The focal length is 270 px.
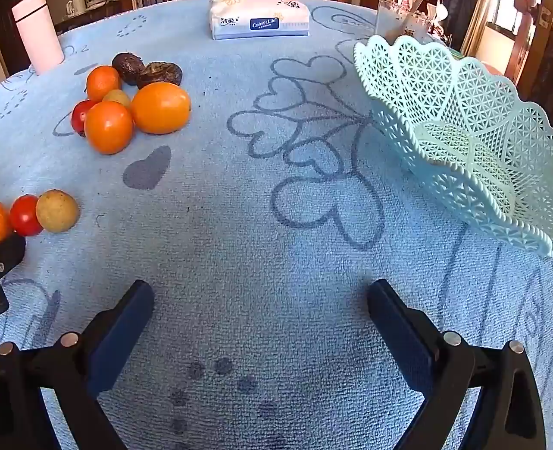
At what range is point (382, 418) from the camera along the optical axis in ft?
0.265

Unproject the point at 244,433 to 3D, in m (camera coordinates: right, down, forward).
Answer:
(-0.010, 0.079, 0.077)

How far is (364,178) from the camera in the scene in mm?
148

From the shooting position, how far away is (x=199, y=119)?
0.571 ft

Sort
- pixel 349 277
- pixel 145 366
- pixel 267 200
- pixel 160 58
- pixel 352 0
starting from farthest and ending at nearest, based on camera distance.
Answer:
pixel 352 0 → pixel 160 58 → pixel 267 200 → pixel 349 277 → pixel 145 366

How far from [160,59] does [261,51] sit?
0.114m

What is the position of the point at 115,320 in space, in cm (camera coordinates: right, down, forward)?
(-5.3, 3.3, 7.4)

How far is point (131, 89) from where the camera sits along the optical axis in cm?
20.2

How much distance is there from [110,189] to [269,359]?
13.0 centimetres

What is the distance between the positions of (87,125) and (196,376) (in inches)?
6.53

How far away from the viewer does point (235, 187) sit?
14.2 centimetres

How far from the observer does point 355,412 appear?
0.083 meters

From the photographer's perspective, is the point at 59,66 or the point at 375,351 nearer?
the point at 375,351

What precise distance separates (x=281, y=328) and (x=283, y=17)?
0.336 m

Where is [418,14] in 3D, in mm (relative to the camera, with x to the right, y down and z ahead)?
(188, -259, 220)

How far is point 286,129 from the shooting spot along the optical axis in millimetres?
169

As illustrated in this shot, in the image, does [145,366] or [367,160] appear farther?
[367,160]

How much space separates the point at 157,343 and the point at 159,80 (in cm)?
19.8

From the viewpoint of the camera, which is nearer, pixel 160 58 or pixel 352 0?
pixel 160 58

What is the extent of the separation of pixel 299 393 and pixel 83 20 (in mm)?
2479

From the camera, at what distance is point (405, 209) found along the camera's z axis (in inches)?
5.38

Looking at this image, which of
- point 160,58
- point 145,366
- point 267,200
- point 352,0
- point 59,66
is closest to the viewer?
point 145,366

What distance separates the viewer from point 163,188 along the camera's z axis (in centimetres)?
13.9
